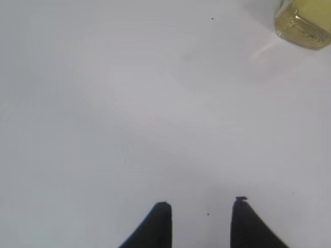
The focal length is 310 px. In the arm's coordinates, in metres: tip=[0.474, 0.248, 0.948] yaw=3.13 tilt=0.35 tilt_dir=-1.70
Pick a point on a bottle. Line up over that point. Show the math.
Bottle: at (323, 21)
Where the gripper would land: (191, 170)
Offset right in the picture ~ 0.108 m
Offset up in the picture ~ 0.128 m
Picture right, in the arm's axes = (cos(yaw), sin(yaw)) = (cos(3.13), sin(3.13)) = (-1.000, 0.012)
Picture up, in the arm's axes = (-sin(yaw), cos(yaw)) = (-0.012, -1.000)
Move = offset right * picture right + offset up * picture up = 0.108 * (-1.000, 0.012) + 0.128 * (-0.012, -1.000) = (-0.110, -0.127) m
Goal = tip + move = (0.474, 0.248) + (-0.110, -0.127) = (0.364, 0.121) m
Length of the move = sqrt((-0.110)**2 + (-0.127)**2) = 0.168 m
Lined up before moving (within 0.02 m)? 0.168 >= 0.02, so no
